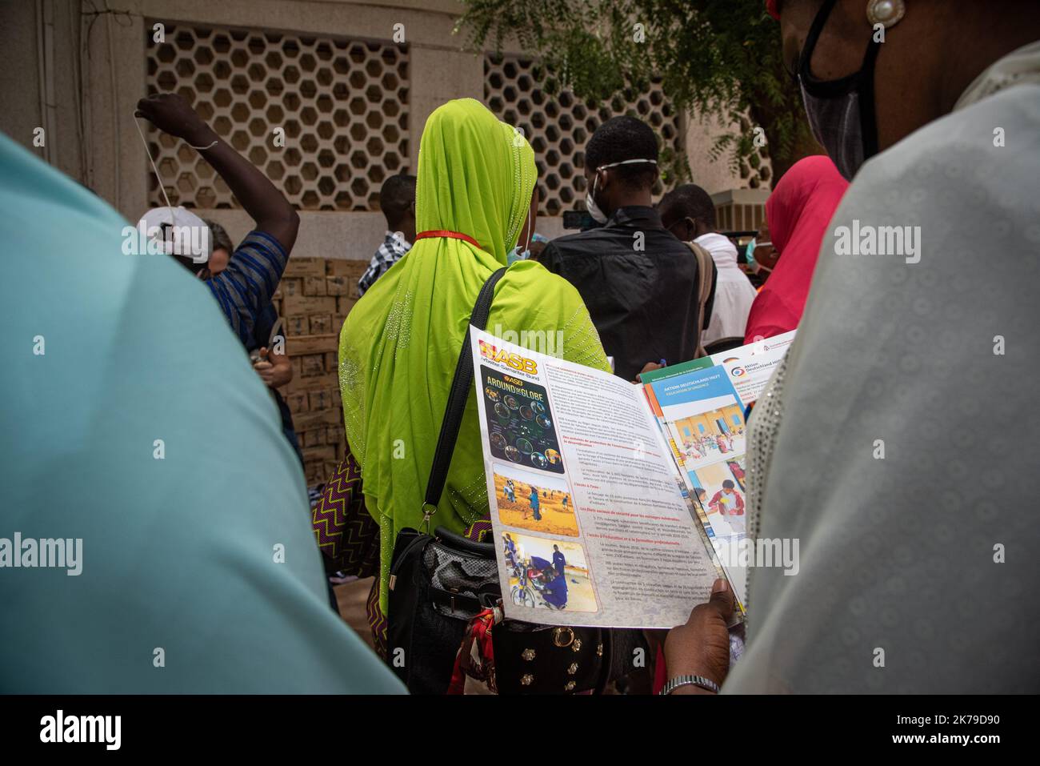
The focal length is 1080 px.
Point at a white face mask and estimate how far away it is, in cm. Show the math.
Pixel: (592, 191)
Edges: (589, 214), (630, 159)
Apparent size = √((630 − 589)² + (214 − 159)²) = 69 px
Real size ≈ 16.4 cm
Depth = focal length × real size / apparent size = 1080 × 16.4 / 69 = 256.7 cm
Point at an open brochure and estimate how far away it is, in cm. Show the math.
Pixel: (614, 481)
Edges: (502, 581), (790, 334)
Apparent size = √((790 − 502)² + (581 − 334)²) = 379 px
Real size ≈ 44.5 cm
Depth = focal length × real size / apparent size = 1080 × 44.5 / 379 = 126.8 cm
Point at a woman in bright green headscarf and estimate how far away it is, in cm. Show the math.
Pixel: (439, 315)
Edges: (381, 607), (498, 120)
Apparent size = √((498 − 381)² + (607 − 120)²) = 501 px
Real size ≈ 81.0 cm
Depth = focal length × real size / apparent size = 1080 × 81.0 / 501 = 174.6 cm
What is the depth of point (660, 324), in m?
2.418
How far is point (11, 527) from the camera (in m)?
0.790
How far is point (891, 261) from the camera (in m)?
0.889
